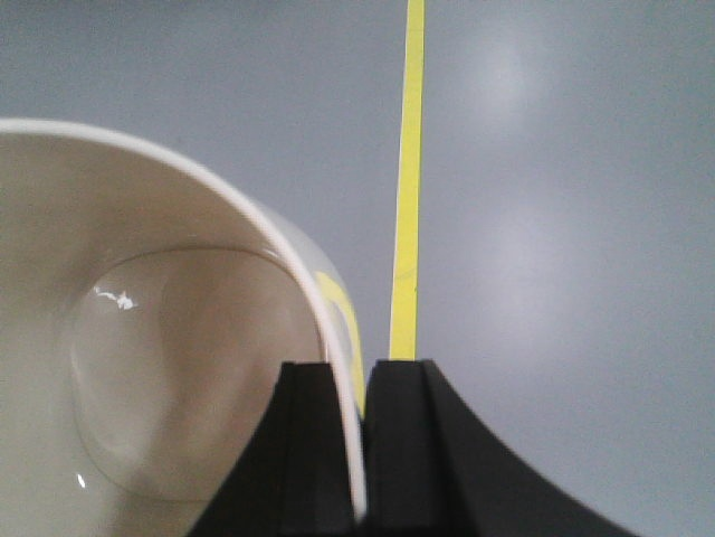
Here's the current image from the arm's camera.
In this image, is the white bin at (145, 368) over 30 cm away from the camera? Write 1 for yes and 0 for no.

0

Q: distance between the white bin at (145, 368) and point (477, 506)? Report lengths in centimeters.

15.8 cm.

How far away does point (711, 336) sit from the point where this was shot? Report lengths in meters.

1.075 m.

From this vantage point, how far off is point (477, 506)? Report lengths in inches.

2.8 in.

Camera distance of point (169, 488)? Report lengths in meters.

0.192 m.

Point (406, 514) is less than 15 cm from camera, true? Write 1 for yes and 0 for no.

1

